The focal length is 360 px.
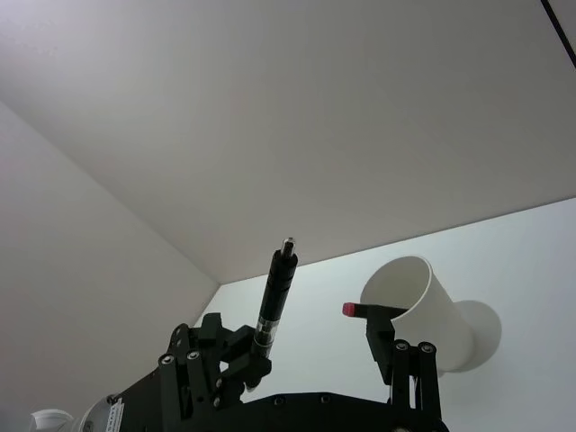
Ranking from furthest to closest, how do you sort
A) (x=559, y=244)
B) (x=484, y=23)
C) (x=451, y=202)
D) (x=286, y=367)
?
(x=286, y=367) > (x=451, y=202) > (x=559, y=244) > (x=484, y=23)

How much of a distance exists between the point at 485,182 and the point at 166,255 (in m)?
0.836

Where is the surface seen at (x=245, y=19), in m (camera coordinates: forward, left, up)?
(0.448, 0.051, 0.251)

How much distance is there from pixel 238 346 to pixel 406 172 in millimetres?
387

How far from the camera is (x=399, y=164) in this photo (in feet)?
1.658

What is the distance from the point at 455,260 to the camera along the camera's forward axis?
0.501 metres

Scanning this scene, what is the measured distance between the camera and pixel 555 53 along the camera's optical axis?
1.097 feet

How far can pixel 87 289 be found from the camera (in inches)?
34.32

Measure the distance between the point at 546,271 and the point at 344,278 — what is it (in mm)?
331

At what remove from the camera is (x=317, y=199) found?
2.084 feet

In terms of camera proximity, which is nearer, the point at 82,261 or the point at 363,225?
the point at 363,225

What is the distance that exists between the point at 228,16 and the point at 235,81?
9.1cm

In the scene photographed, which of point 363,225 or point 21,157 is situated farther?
point 21,157

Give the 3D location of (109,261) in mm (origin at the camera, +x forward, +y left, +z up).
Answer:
(918, 459, -117)

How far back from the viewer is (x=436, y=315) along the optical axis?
339 millimetres

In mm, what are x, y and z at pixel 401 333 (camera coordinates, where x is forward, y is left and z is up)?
(344, -113, -114)

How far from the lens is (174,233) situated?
3.308 feet

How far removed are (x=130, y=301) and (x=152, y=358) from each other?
16.0 cm

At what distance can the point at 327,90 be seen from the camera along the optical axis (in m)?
0.471

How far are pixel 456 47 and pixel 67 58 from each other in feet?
2.153

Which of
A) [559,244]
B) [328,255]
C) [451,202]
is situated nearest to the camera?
[559,244]

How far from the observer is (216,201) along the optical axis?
2.567 feet

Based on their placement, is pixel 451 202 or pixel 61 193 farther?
pixel 61 193
